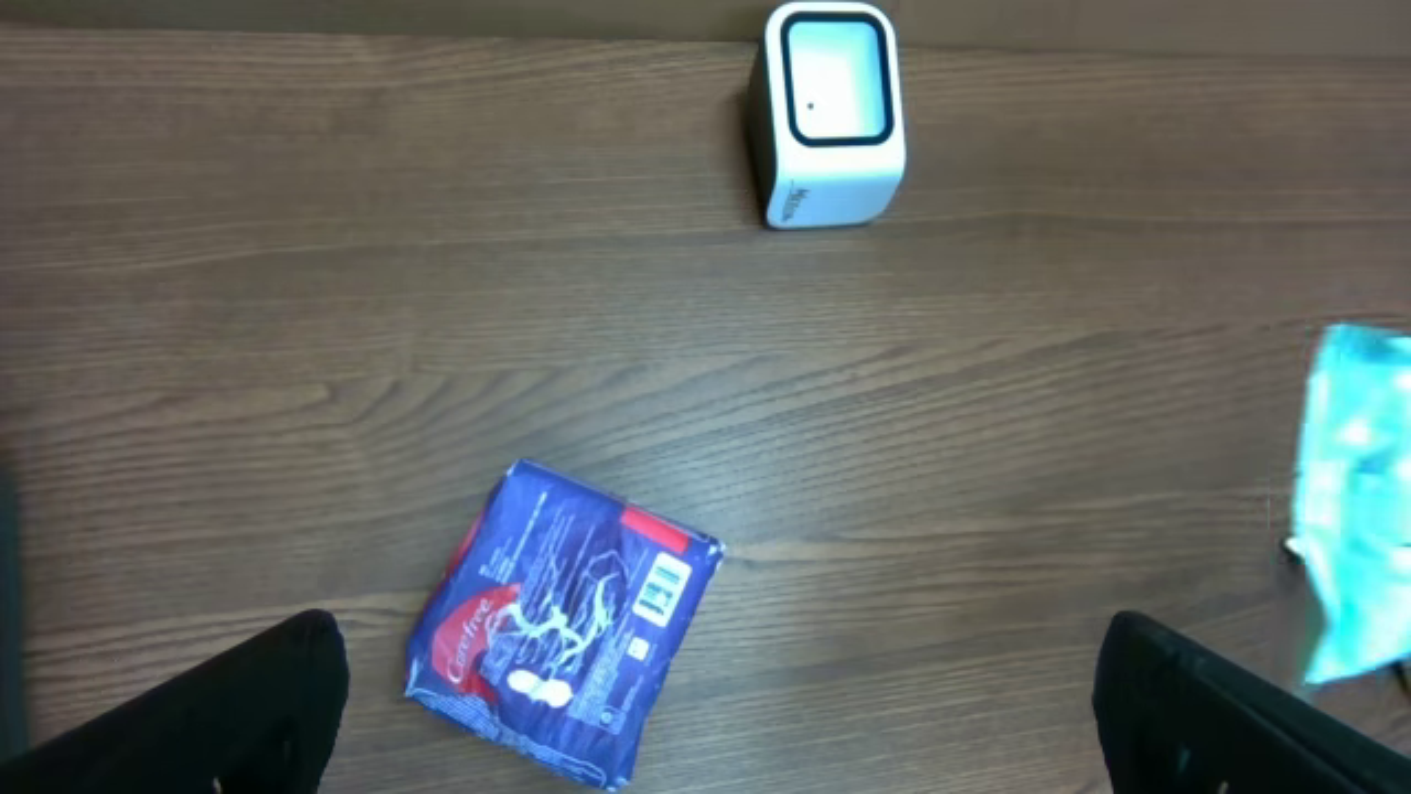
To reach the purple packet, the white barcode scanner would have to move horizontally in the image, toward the left.
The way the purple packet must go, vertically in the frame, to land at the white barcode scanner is up.
